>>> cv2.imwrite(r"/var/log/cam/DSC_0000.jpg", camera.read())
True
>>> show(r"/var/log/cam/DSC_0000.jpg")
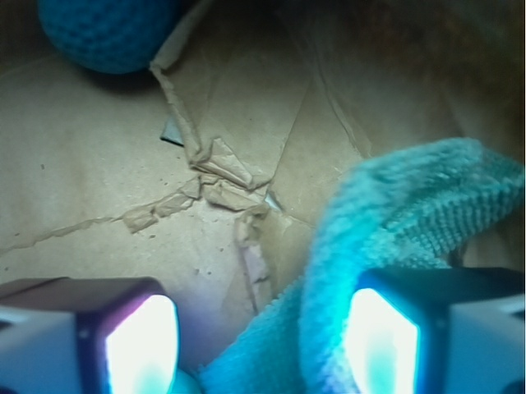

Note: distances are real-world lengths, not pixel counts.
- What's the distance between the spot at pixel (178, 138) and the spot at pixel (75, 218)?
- The direct distance between the spot at pixel (178, 138) and the spot at pixel (75, 218) works out to 3.8 cm.
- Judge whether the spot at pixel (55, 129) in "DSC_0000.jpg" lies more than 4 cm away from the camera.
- Yes.
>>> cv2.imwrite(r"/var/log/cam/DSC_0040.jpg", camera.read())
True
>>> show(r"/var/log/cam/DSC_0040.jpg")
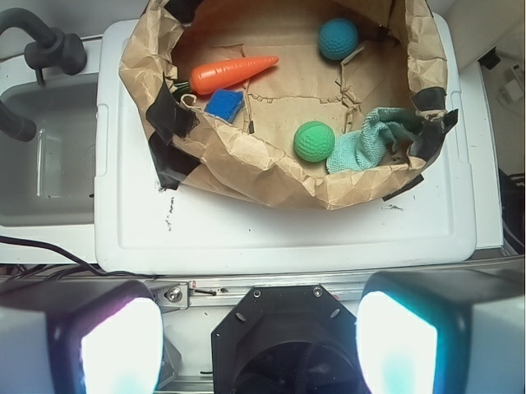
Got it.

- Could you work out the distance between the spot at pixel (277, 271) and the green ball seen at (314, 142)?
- The distance of the spot at pixel (277, 271) from the green ball seen at (314, 142) is about 13.5 cm.
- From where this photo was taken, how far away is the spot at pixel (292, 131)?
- Measured from the camera, the spot at pixel (292, 131) is 29.5 cm away.
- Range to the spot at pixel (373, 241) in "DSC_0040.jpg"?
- Seen from the camera, the spot at pixel (373, 241) in "DSC_0040.jpg" lies at a depth of 27.9 cm.
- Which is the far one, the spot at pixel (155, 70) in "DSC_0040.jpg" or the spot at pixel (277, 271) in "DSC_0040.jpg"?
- Depth comparison of the spot at pixel (155, 70) in "DSC_0040.jpg" and the spot at pixel (277, 271) in "DSC_0040.jpg": the farther is the spot at pixel (277, 271) in "DSC_0040.jpg".
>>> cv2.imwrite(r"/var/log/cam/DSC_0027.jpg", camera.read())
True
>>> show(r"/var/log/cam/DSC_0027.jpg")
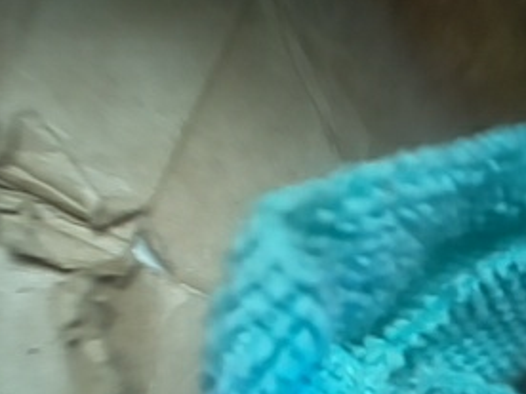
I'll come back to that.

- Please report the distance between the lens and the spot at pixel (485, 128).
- Relative to the camera, the spot at pixel (485, 128) sits at a depth of 10.0 cm.
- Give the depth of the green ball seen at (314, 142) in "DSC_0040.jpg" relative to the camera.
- The camera is separated from the green ball seen at (314, 142) in "DSC_0040.jpg" by 26.7 cm.
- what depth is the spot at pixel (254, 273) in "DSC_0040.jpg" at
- In camera coordinates, the spot at pixel (254, 273) in "DSC_0040.jpg" has a depth of 27.7 cm.
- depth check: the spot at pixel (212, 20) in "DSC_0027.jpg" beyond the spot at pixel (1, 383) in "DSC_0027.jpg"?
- Yes.
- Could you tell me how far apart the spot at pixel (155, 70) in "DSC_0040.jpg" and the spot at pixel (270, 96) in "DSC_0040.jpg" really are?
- In the real scene, the spot at pixel (155, 70) in "DSC_0040.jpg" and the spot at pixel (270, 96) in "DSC_0040.jpg" are separated by 14.2 cm, point to point.
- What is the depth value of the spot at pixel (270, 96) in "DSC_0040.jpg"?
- The distance between the camera and the spot at pixel (270, 96) in "DSC_0040.jpg" comes out to 29.8 cm.
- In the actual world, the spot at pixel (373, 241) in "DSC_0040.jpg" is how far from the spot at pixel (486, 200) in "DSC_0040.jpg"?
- The real-world distance between the spot at pixel (373, 241) in "DSC_0040.jpg" and the spot at pixel (486, 200) in "DSC_0040.jpg" is approximately 14.4 cm.
